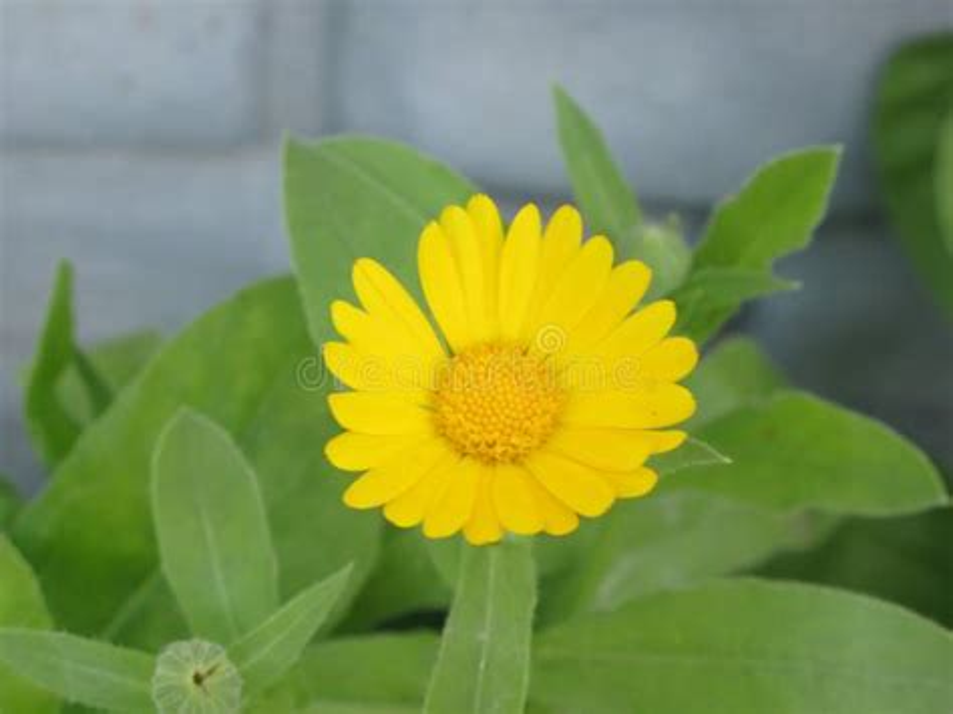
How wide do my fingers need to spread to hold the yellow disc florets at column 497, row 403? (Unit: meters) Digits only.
0.018
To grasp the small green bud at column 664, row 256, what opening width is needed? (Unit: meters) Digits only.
0.011
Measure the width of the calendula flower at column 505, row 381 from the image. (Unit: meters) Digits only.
0.052
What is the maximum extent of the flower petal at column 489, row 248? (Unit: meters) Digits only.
0.020
